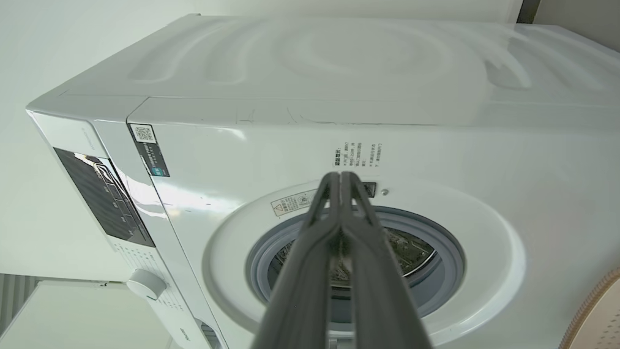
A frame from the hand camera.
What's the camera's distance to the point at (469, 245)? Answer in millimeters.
I'd estimate 415 mm.
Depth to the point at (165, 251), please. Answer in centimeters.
Estimated at 43.8 cm.
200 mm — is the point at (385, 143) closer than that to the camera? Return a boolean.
false
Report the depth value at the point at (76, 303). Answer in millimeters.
Maybe 1569 mm.
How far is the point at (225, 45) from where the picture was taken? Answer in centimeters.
That's 48.0 cm.
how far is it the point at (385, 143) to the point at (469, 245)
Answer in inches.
About 9.4 in, straight-line.
